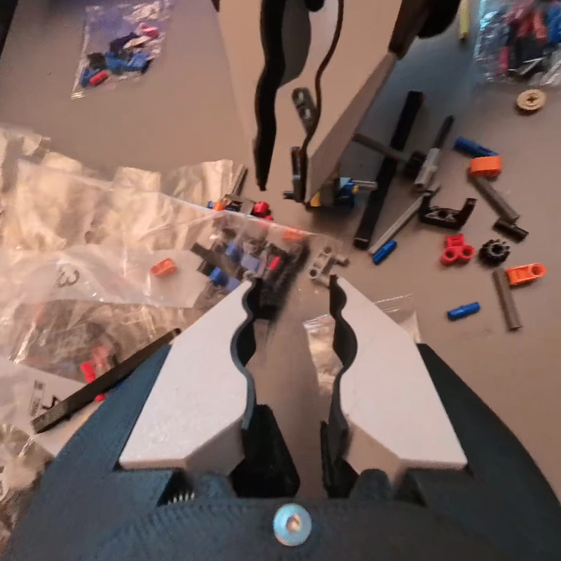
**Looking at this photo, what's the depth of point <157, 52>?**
28.1 cm

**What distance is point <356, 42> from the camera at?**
11.5 cm

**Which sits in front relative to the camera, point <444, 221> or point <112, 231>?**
point <444, 221>

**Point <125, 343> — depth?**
20.0 cm

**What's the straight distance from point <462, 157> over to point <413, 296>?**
8.6 cm

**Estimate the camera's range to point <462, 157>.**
18.0 cm

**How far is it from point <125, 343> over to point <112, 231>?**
8.7 cm

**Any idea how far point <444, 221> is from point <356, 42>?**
9.4 cm

